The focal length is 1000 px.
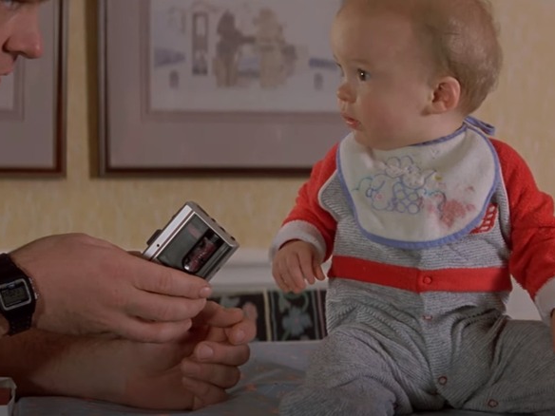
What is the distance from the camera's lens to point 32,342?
133 cm

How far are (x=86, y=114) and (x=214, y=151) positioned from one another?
269mm

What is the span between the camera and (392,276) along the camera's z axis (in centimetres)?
113

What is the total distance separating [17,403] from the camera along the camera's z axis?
1.18 m

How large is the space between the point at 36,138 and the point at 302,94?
55 cm

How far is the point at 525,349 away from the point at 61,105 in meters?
1.22

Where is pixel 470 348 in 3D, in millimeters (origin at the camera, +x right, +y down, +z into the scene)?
(212, 154, 1092)

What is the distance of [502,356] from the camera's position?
42.6 inches

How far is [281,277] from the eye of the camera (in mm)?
1182

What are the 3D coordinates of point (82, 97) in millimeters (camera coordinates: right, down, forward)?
(-394, -223, 2025)

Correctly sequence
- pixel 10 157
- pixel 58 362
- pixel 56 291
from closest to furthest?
pixel 56 291 < pixel 58 362 < pixel 10 157

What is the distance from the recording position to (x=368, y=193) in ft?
3.80

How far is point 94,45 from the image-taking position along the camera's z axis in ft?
6.65

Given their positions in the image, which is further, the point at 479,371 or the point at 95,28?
the point at 95,28

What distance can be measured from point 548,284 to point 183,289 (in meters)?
0.40

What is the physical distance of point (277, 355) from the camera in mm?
1481

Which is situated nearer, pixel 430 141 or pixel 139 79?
pixel 430 141

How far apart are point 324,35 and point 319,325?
601 millimetres

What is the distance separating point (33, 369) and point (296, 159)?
95 centimetres

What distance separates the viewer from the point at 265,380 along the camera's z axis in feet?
4.25

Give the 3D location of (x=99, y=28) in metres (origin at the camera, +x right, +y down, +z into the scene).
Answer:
(-0.36, -0.36, 2.01)

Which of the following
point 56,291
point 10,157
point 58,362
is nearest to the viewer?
point 56,291

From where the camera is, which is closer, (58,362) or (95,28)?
(58,362)
